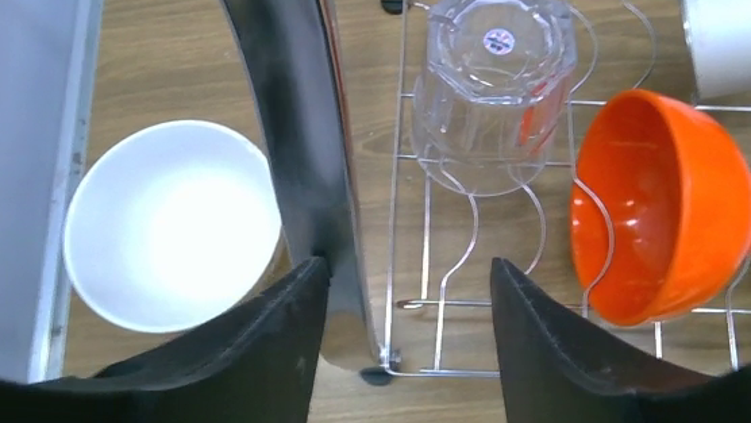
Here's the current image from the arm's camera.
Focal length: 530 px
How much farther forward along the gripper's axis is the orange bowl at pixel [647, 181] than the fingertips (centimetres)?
Moving straight along its axis, the tool tip reaches the level of the orange bowl at pixel [647, 181] after 11.7 cm.
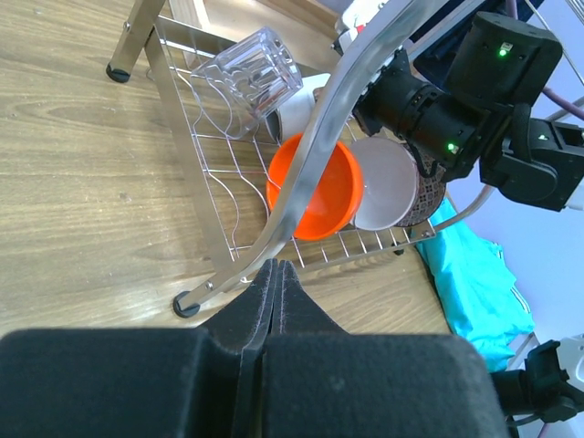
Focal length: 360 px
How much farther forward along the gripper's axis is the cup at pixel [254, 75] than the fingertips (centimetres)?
Moving straight along its axis, the tool tip reaches the level of the cup at pixel [254, 75] after 26.1 cm.
